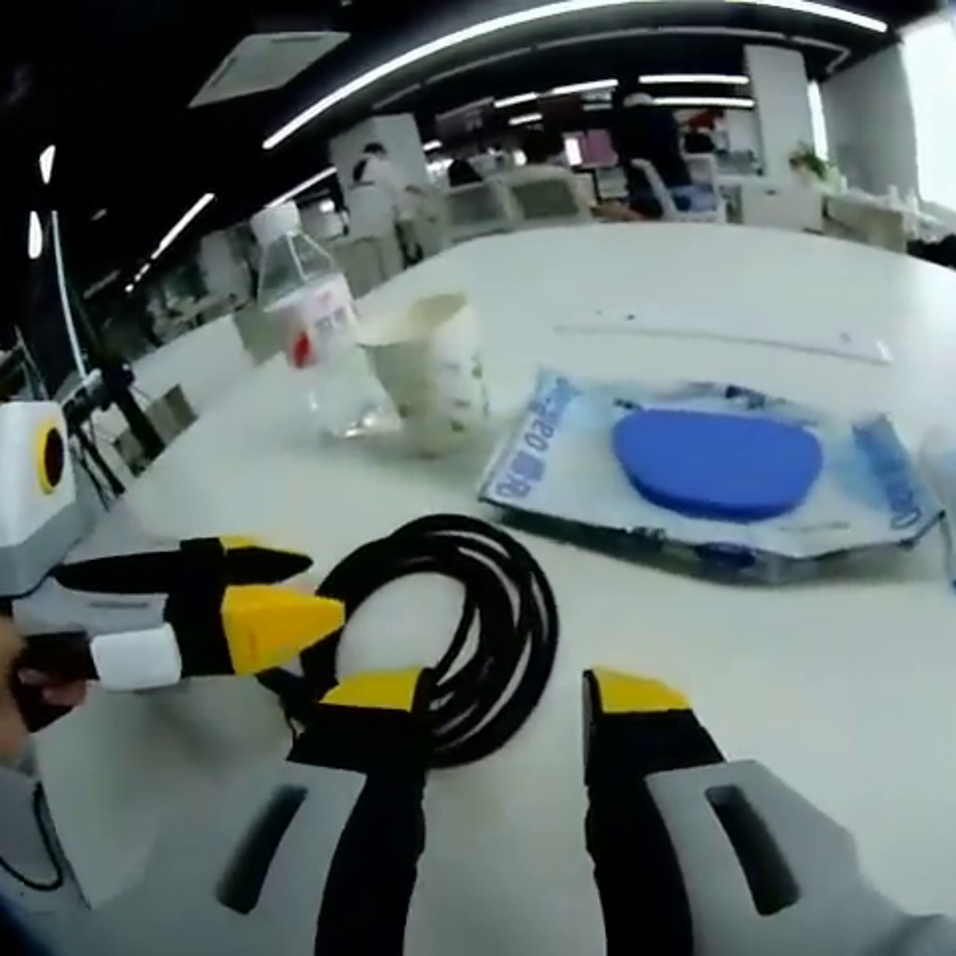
The true width of the white paper cup at x=423, y=347 is 5 cm.
In this image, the depth of the white paper cup at x=423, y=347 is roughly 19 cm.
